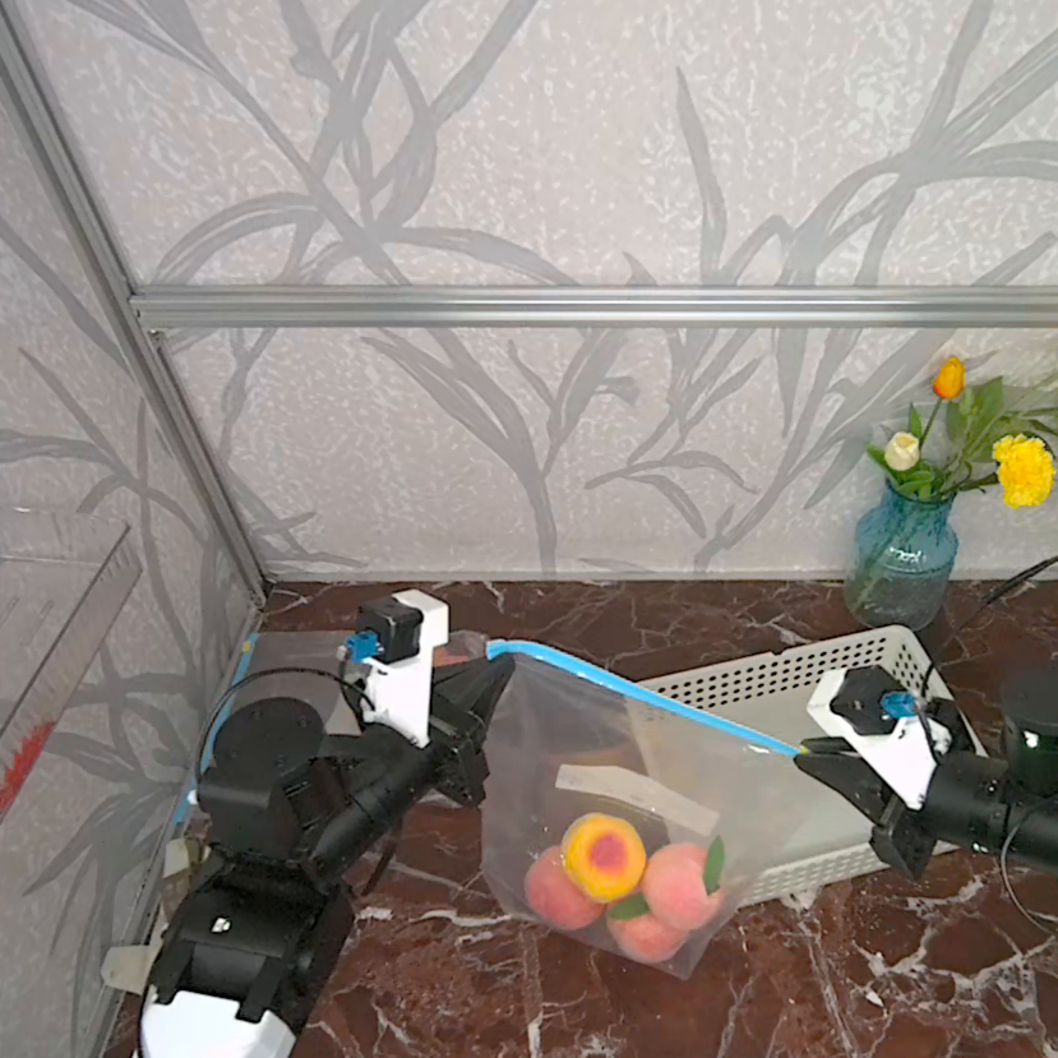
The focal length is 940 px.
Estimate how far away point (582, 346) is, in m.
1.026
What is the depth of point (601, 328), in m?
1.009
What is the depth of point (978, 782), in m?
0.547
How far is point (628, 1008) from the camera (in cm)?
88.1
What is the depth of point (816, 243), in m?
0.936
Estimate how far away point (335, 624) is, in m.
1.189
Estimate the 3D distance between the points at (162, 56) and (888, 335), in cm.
72.3
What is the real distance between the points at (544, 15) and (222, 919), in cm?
74.9
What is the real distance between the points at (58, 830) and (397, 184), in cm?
69.1
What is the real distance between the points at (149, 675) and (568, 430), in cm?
54.1
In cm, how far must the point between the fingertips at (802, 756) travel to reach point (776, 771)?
2.1
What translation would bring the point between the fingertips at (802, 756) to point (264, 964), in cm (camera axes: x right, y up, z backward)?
-30.4, -9.3, 15.7
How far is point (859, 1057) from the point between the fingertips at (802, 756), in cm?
36.7
